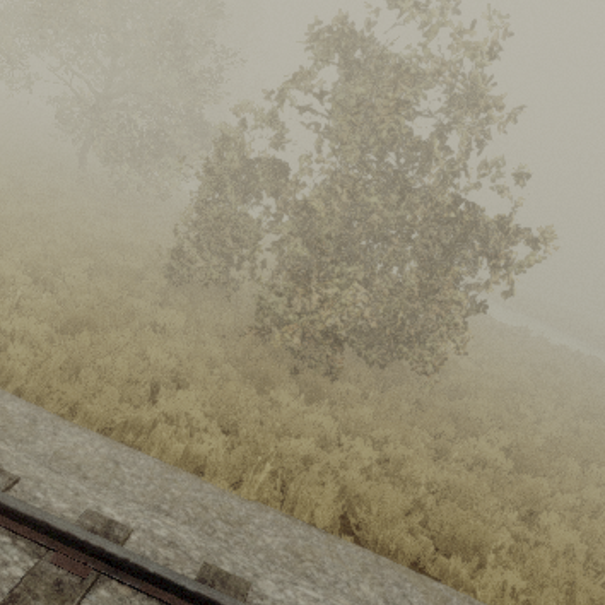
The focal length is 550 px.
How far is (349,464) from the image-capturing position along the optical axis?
7.55 m

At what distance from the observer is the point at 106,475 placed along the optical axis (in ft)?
16.3

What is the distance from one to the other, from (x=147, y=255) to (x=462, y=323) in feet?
25.8

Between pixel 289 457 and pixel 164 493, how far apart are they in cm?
200

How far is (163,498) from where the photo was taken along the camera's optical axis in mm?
4992

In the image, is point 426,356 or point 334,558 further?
point 426,356

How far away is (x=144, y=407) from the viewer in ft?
22.1

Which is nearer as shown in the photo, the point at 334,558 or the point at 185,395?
the point at 334,558

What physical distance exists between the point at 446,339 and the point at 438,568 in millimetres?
6028

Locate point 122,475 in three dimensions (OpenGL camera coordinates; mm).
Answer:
(-1763, -1702, -5071)

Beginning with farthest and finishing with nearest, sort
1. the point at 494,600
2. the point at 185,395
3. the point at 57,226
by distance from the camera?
the point at 57,226
the point at 185,395
the point at 494,600

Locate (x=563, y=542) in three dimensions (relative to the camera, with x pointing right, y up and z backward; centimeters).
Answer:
(354, -330, -741)

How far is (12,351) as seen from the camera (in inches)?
268

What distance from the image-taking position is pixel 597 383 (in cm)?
2121

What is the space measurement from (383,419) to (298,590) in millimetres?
5828

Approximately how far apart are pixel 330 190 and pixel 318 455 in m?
5.32

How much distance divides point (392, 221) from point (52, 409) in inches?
289

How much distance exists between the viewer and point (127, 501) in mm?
4656

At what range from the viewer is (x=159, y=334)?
33.1 feet

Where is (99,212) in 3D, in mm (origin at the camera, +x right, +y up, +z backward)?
(-6629, 2847, -17777)

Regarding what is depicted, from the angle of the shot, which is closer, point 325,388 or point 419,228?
point 325,388

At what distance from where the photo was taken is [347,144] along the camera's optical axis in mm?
10256

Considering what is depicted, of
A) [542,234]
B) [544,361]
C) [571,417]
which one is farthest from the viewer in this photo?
[544,361]
